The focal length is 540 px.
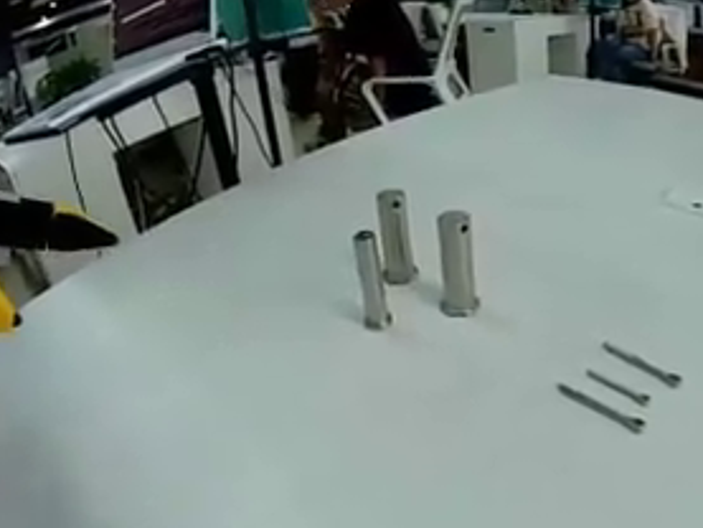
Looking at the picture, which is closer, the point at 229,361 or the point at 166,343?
the point at 229,361

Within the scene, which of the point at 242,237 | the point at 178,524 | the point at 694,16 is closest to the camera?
the point at 178,524

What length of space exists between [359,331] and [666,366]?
189 mm

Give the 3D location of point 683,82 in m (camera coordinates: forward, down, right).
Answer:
(3.794, -1.703, 2.736)

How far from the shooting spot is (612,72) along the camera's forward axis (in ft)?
11.555

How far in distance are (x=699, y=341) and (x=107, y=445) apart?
1.189 feet

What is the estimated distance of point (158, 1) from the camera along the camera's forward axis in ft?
2.337

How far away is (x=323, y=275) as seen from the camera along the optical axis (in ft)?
1.358

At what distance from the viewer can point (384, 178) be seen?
0.585 meters

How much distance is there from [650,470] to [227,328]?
0.283m

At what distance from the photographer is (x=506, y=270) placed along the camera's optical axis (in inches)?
14.80

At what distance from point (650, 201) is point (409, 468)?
372mm

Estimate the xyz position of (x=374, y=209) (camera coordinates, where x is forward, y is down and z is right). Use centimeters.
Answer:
(51.2, -5.2, 2.1)

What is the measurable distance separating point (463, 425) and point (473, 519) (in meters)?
0.057

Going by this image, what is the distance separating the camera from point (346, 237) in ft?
1.531

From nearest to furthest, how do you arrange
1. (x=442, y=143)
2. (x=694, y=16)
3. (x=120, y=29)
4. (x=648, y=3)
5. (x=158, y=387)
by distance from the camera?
(x=158, y=387)
(x=442, y=143)
(x=120, y=29)
(x=648, y=3)
(x=694, y=16)

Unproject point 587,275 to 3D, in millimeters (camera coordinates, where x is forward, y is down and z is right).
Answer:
(354, 4, 165)

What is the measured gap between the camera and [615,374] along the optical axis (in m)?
0.264

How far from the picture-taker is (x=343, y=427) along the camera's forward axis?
0.872 ft

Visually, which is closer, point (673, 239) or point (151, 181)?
point (673, 239)

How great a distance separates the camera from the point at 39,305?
1.579 feet

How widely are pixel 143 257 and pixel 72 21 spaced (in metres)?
5.613
